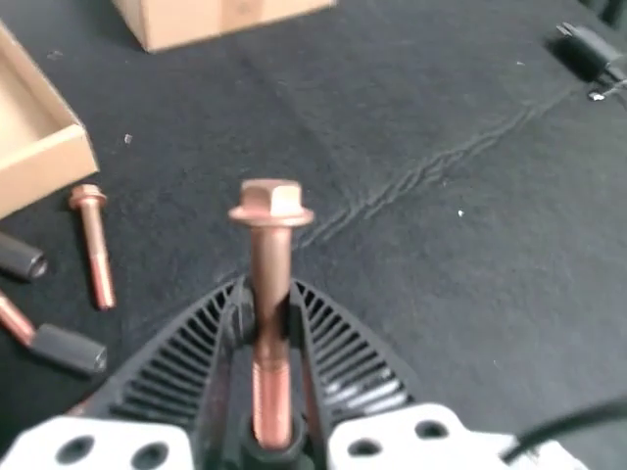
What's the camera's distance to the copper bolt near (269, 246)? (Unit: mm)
119 mm

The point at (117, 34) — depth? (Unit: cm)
31.6 cm

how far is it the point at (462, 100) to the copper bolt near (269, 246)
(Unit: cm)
29.9 cm

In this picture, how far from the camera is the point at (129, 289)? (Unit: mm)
246 mm

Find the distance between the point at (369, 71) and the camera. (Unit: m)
0.353 m

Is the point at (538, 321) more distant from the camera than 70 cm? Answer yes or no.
no

